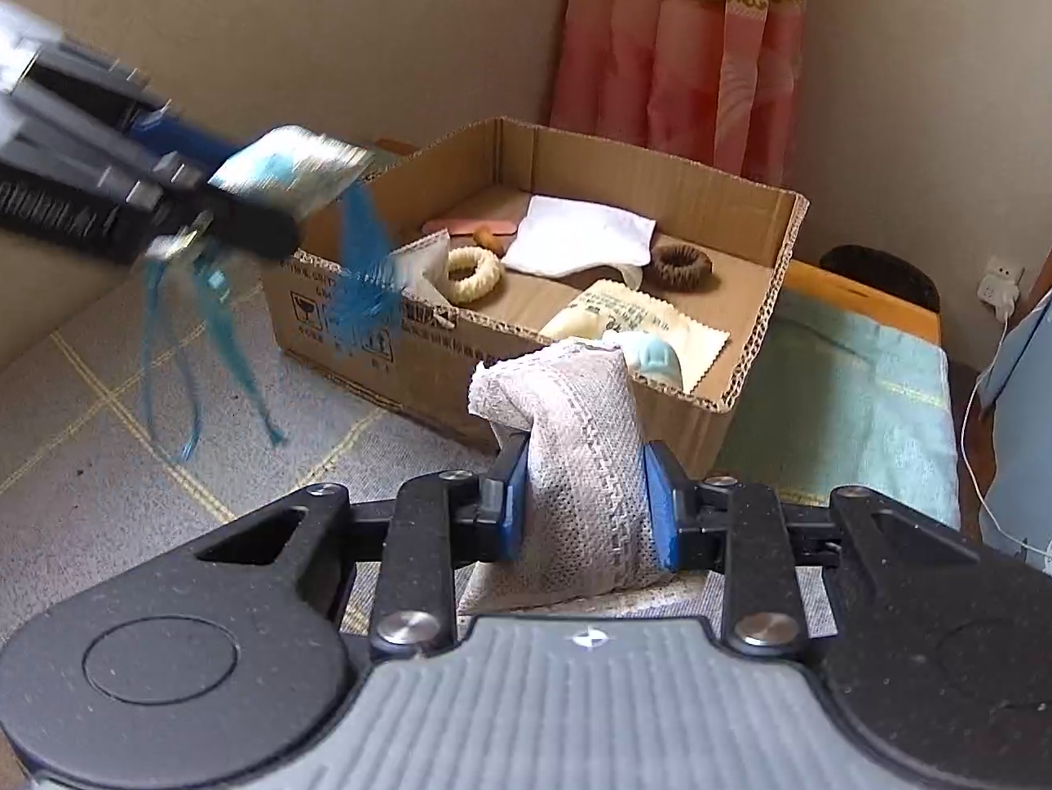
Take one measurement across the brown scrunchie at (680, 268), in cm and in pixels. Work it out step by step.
Real span ≈ 4.3 cm
Opposite edges: (648, 267), (711, 267)
Span in pixels = 711 - 648 = 63 px
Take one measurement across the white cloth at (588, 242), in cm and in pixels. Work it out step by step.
Real span ≈ 9.5 cm
Opposite edges: (517, 232), (650, 251)
Span in pixels = √((650 - 517)² + (251 - 232)²) = 134 px
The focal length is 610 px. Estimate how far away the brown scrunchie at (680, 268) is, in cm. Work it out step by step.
Depth = focal length · real span / span in pixels = 610 · 4.3 / 63 = 41.6 cm
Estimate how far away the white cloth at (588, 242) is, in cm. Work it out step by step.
Depth = focal length · real span / span in pixels = 610 · 9.5 / 134 = 43.2 cm
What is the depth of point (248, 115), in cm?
43.6
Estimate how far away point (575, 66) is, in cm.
84.7
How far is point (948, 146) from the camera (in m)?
1.010
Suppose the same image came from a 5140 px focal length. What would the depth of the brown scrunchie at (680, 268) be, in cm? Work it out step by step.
Depth = focal length · real span / span in pixels = 5140 · 4.3 / 63 = 350.8 cm
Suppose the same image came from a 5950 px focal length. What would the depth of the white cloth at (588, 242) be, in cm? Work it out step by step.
Depth = focal length · real span / span in pixels = 5950 · 9.5 / 134 = 421.8 cm
